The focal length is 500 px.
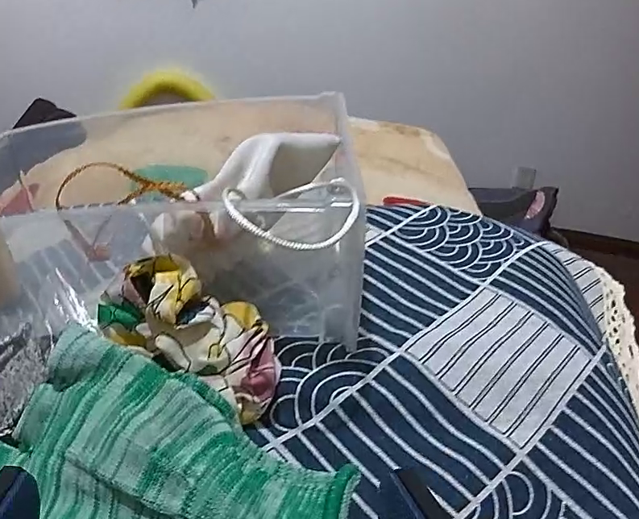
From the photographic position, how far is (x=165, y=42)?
143.7 centimetres

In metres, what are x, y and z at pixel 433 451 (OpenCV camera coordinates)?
(0.049, 0.074, 0.187)

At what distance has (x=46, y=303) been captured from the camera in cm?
21.9

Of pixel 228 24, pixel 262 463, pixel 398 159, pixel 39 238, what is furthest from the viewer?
pixel 228 24

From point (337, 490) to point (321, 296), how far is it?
95mm

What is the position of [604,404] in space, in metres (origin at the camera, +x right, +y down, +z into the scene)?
(0.136, 0.058, 0.198)

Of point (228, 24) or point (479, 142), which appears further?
point (479, 142)

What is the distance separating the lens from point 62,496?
0.118m

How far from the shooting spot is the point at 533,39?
1503 millimetres

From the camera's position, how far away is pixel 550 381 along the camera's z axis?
0.672 ft

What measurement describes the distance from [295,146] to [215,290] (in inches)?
3.00

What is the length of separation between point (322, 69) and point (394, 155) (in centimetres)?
84.5

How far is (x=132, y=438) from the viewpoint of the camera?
0.407ft

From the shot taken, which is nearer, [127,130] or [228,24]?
[127,130]

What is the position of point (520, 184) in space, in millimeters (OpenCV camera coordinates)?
(773, -306, 1783)

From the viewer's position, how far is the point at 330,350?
22.8cm

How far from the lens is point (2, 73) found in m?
1.388

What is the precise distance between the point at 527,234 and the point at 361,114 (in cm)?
137.6

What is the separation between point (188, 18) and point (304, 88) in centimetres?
42.5

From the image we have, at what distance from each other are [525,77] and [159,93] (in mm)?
1237

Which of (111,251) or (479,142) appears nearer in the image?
(111,251)

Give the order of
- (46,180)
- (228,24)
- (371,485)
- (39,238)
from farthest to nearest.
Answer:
(228,24), (46,180), (39,238), (371,485)

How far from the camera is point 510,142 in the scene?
1.698 meters
